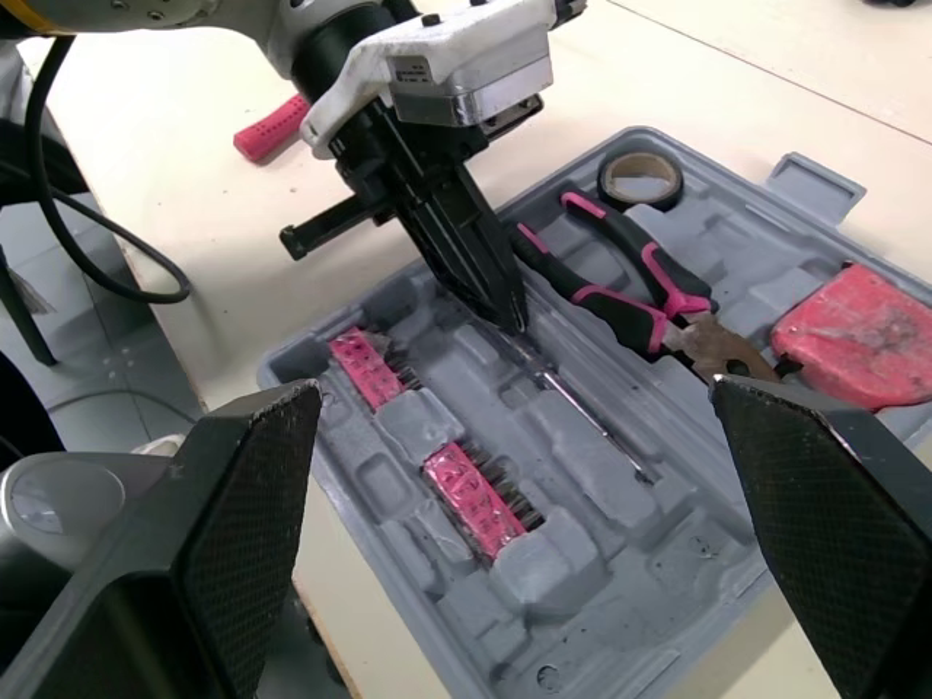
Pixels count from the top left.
breadth of the tape roll at (632, 178)	1.8 inches
width of the pink bit strip at (481, 508)	0.7 inches
true length of the pink bit strip at (481, 508)	1.7 inches
farther item, the tape roll at (632, 178) vs the pliers	the tape roll
